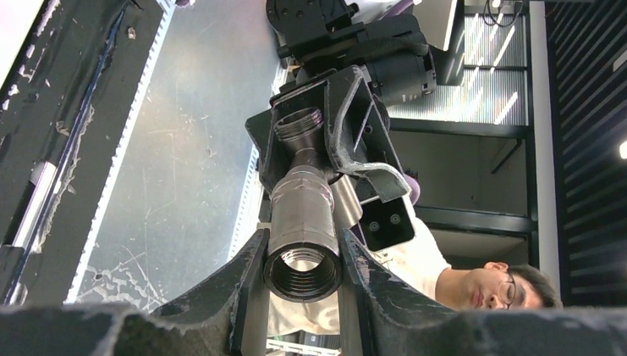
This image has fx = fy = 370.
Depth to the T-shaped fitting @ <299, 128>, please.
18.4 centimetres
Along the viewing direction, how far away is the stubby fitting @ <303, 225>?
12.2 centimetres
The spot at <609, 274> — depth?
282.5 centimetres
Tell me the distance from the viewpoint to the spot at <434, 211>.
396.9 centimetres
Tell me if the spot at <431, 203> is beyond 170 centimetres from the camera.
yes
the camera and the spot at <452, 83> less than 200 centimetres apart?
no
